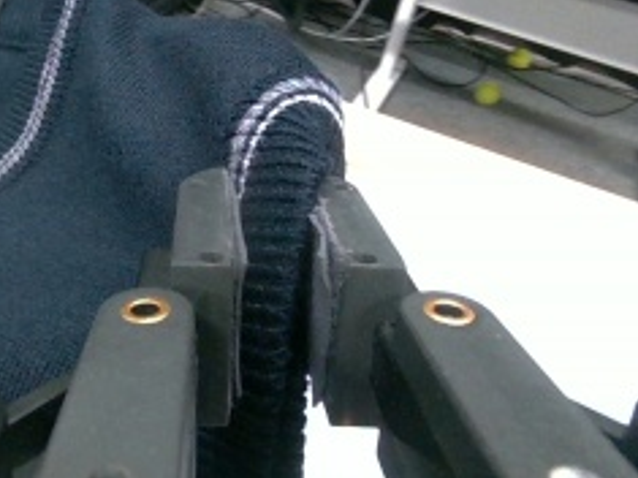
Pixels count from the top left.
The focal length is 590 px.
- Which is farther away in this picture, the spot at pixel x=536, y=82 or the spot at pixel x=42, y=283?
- The spot at pixel x=536, y=82
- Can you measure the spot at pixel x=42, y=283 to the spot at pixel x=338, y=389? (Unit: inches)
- Roughly 3.7 inches
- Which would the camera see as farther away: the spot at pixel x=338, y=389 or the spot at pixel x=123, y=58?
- The spot at pixel x=123, y=58
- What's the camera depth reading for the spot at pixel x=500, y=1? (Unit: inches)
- Roughly 57.8 inches
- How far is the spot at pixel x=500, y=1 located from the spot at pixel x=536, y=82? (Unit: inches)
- Roughly 19.0 inches
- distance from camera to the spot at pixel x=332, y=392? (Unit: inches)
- Roughly 3.4 inches
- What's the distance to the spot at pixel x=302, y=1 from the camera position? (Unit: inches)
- Roughly 63.0 inches
